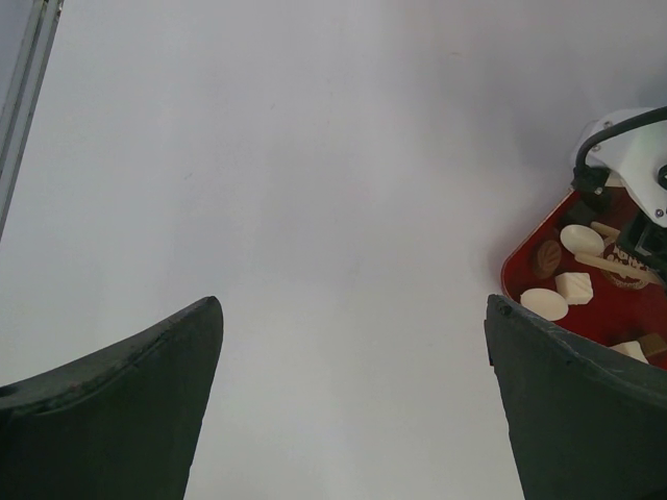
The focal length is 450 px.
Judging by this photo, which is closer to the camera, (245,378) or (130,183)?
(245,378)

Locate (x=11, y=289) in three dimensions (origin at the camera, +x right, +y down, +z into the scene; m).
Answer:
(-0.273, 0.033, 0.393)

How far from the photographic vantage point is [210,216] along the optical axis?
42.0 cm

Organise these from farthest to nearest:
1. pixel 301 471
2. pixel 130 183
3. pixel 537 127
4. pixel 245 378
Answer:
pixel 537 127
pixel 130 183
pixel 245 378
pixel 301 471

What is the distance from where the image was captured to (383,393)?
1.186ft

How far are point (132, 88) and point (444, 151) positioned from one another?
1.082ft

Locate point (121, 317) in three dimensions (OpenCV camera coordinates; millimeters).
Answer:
(-177, 56, 384)

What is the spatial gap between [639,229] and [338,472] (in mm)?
279

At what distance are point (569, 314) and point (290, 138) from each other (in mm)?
312

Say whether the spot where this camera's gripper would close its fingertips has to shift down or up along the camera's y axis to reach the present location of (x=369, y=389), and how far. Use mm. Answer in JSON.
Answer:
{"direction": "down", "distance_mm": 95}

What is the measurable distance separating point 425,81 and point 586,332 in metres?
0.303

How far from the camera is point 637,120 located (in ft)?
0.799

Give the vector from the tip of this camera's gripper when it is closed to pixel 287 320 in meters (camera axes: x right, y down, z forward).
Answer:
(-0.046, 0.042, 0.235)

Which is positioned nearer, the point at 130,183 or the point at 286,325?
the point at 286,325

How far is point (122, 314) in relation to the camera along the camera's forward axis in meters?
0.385

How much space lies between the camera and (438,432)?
350 millimetres

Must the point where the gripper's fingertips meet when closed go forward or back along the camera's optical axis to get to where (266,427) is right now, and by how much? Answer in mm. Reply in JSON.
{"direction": "forward", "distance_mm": 202}

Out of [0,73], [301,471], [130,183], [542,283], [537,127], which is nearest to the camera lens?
[301,471]

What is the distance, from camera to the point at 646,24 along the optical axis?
0.527m

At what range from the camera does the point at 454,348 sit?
0.375m

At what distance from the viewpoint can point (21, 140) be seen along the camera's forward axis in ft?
1.532

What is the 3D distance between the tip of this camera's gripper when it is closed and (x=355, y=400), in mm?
234

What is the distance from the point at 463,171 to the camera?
1.452 feet

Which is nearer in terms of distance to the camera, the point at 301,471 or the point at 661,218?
the point at 661,218

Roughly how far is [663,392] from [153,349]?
0.319 feet

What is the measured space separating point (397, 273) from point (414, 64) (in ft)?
0.819

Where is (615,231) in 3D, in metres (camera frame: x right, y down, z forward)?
(0.261, -0.017, 0.398)
